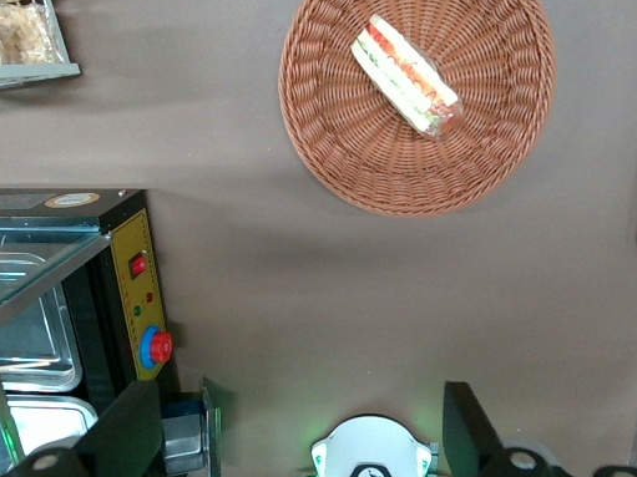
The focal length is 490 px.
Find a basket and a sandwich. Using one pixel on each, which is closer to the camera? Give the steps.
Basket: at (350, 167), depth ≈ 58.5 cm
Sandwich: at (403, 75), depth ≈ 47.8 cm
Depths: 47.8 < 58.5
Answer: sandwich
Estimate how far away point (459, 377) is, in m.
0.713
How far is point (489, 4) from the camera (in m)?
0.513
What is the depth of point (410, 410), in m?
0.741
